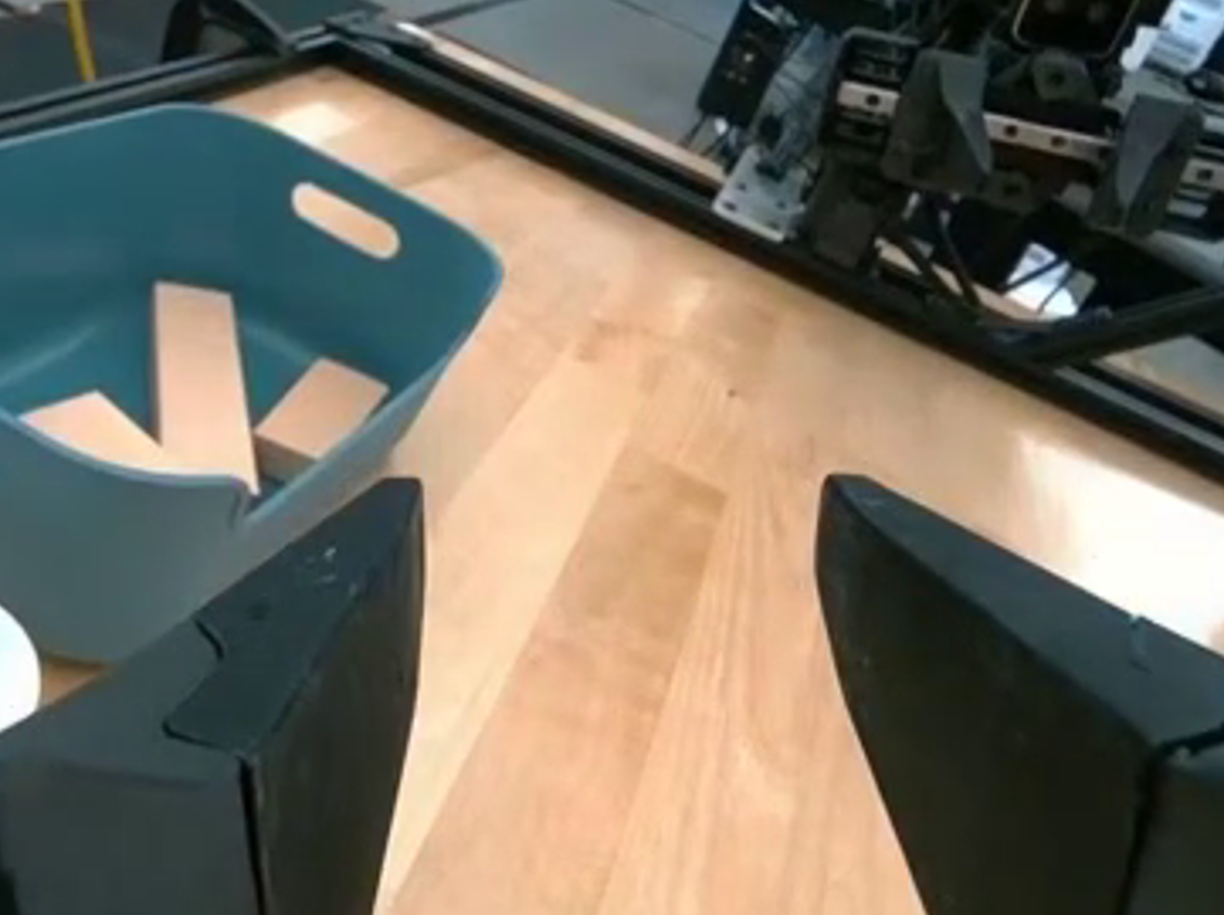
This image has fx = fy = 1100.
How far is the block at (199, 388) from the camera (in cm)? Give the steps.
Real span ~ 2.9 cm
Edge pixels: (157, 394), (241, 383)
Span in the image = sqrt((241 - 157)**2 + (394 - 383)**2) = 85 px
Depth = focal length * real span / span in the image = 1100 * 2.9 / 85 = 37.5 cm
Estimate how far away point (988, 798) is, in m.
0.074
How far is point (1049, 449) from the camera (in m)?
0.634
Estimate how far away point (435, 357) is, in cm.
41.2
